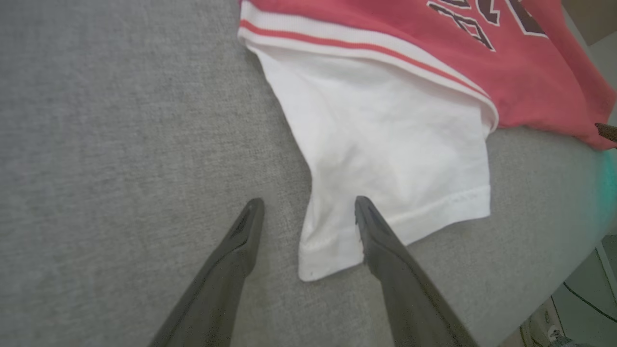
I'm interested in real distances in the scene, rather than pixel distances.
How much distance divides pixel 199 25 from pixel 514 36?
0.856 ft

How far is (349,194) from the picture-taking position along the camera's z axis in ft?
0.347

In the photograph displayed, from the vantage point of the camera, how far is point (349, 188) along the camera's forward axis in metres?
0.106

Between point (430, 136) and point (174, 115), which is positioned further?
point (430, 136)

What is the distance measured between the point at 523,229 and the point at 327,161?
0.171 m

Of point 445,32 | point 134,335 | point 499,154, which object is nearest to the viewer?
point 134,335

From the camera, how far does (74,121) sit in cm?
8.1

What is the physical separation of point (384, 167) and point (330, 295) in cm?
6.4

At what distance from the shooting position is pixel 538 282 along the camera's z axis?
176mm

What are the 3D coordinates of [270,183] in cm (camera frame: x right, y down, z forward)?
(-1.6, 0.0, 10.2)

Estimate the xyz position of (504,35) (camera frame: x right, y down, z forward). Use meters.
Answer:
(0.173, -0.131, 0.198)

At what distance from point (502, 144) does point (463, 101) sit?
77mm

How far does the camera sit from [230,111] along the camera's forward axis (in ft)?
0.331

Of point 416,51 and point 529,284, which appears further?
point 529,284

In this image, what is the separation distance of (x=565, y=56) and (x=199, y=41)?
347mm

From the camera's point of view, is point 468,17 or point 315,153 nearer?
point 315,153

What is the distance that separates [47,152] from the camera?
0.249 ft

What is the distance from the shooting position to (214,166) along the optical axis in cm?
9.5

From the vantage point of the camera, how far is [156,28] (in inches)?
3.83

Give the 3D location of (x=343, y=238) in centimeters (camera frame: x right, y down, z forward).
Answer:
(1.6, 2.4, 10.5)

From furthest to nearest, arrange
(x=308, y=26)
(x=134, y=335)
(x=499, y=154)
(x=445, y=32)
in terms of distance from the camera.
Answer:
(x=499, y=154), (x=445, y=32), (x=308, y=26), (x=134, y=335)

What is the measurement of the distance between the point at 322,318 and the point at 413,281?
2.13 inches

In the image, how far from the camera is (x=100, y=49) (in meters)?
0.088
